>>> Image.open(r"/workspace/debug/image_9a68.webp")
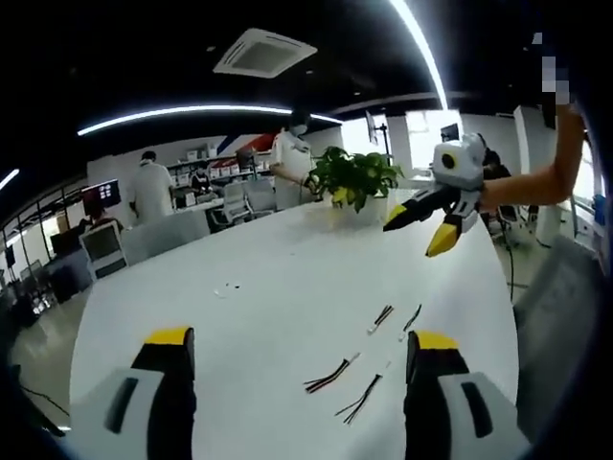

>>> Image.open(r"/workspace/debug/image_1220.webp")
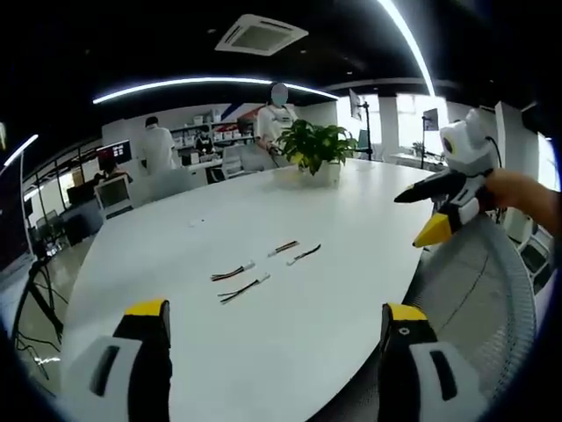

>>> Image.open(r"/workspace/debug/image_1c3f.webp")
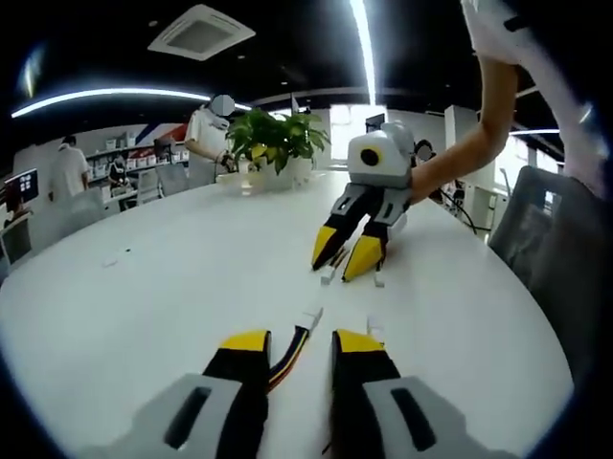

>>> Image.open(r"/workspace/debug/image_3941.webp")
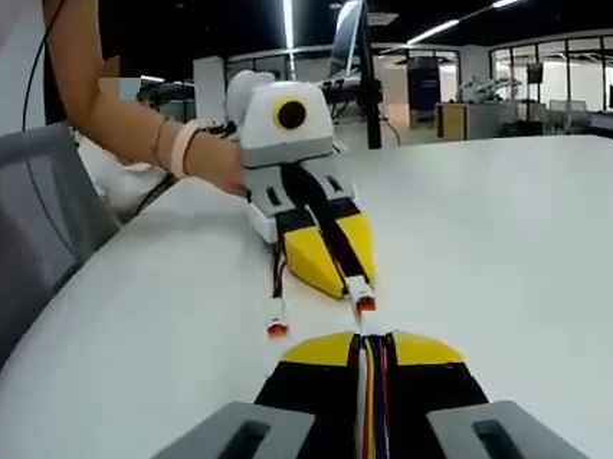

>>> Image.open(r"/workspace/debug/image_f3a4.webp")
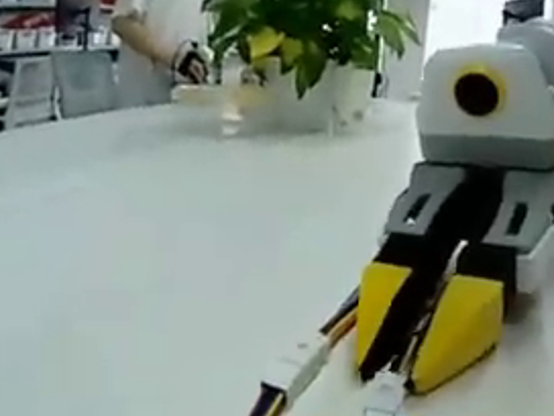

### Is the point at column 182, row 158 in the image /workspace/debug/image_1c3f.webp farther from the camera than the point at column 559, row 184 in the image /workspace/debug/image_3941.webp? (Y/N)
Y.

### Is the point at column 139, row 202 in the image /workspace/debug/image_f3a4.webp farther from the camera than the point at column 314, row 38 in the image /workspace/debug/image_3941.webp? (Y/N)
N.

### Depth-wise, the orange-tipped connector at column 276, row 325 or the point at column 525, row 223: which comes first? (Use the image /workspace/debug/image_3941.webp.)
The orange-tipped connector at column 276, row 325.

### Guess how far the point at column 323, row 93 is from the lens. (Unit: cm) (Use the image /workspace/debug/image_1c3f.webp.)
Approximately 436.5 centimetres.

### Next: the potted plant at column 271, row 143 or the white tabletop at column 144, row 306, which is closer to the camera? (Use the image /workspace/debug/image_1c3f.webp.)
The white tabletop.

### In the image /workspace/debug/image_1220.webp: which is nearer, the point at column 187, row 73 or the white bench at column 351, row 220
The white bench at column 351, row 220.

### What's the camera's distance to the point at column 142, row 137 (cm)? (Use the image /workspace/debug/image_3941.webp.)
Approximately 30.4 centimetres.

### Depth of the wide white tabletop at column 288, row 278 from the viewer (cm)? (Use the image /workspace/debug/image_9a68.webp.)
Approximately 49.0 centimetres.

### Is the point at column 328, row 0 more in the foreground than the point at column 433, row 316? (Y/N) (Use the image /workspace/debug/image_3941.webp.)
N.

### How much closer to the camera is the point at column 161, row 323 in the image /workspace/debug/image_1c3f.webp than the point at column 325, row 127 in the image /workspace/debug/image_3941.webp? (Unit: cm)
10.8 centimetres.

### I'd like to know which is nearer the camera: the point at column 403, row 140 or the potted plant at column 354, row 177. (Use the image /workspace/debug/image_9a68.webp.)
The potted plant at column 354, row 177.

